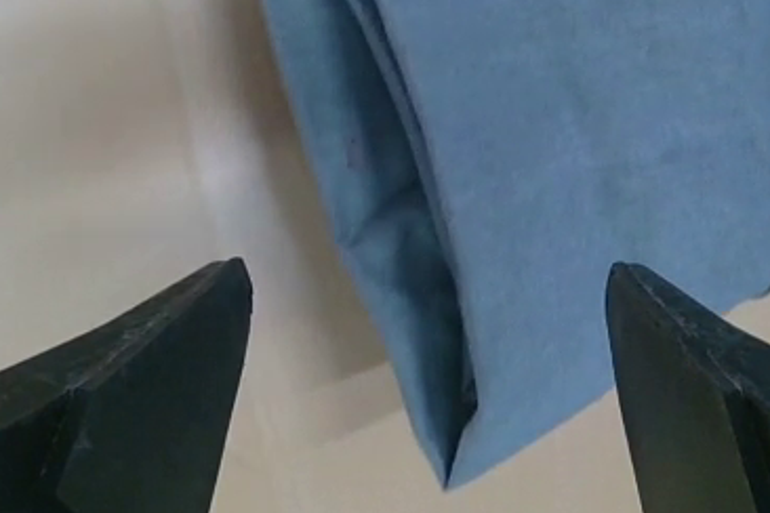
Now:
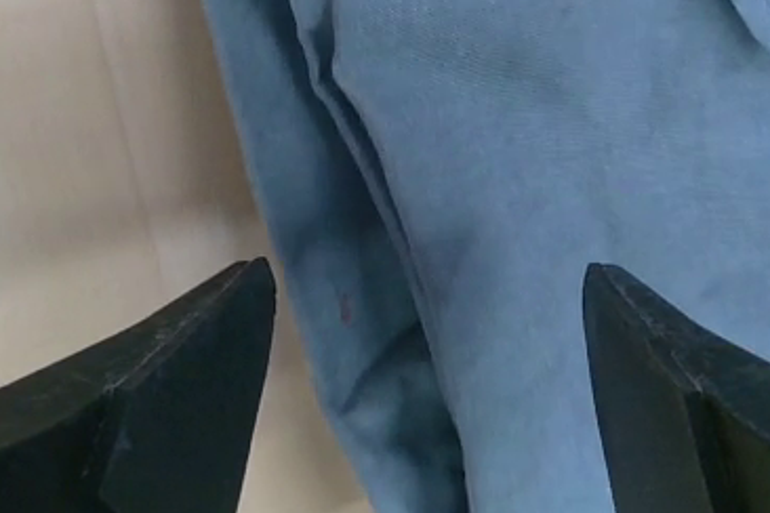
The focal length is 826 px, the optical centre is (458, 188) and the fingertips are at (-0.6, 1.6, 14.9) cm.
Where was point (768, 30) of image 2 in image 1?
out of view
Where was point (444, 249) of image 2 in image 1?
[437, 104]
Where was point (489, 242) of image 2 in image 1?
[474, 99]
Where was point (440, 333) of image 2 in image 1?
[437, 188]
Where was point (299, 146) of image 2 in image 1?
[310, 9]
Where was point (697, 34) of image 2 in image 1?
out of view
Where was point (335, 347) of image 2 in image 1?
[344, 189]
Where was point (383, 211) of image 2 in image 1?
[383, 65]
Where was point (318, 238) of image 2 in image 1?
[328, 93]
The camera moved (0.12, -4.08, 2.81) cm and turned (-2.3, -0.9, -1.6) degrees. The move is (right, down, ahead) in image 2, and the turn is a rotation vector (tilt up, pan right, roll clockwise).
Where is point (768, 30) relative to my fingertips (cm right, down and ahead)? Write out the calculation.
In image 1: out of view, so can't triangulate
Depth ≈ 16.5 cm
Right of the camera = (x - centre x) * depth / focal length = (768 - 458) * 16.5 / 826 = 6.2 cm
Down from the camera = (y - centre y) * depth / focal length = (30 - 188) * 16.5 / 826 = -3.2 cm
Offset = (right, down, depth) - fingertips = (6.2, -3.2, 16.5) - (-0.6, 1.6, 14.9) = (6.8, -4.8, 1.6) cm
Would the fingertips close on that exact spot? no
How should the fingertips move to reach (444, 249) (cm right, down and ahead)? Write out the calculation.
In image 1: (437, 104)
Lens distortion: small
Corrected for the turn = (437, 104) rotated by (2.3, 0.9, 1.6) degrees = (453, 70)
Parallax in y = 70 - 249 = -179 px
Pixels from centre = 70 - 188 = -118 px
Depth = (focal length * move down - pixels from centre * move ahead) / parallax = (826 * (-4.08) - (-118) * 2.81) / (-179) = (-3370.08 - (-331.58)) / (-179) = -3038.5 / (-179) = 17.0 cm
Right of the camera = (x - centre x) * depth / focal length = (444 - 458) * 17.0 / 826 = -0.3 cm
Down from the camera = (y - centre y) * depth / focal length = (249 - 188) * 17.0 / 826 = 1.3 cm
Offset = (right, down, depth) - fingertips = (-0.3, 1.3, 17.0) - (-0.6, 1.6, 14.9) = (0.3, -0.3, 2.1) cm
Would the fingertips close on that exact spot? no
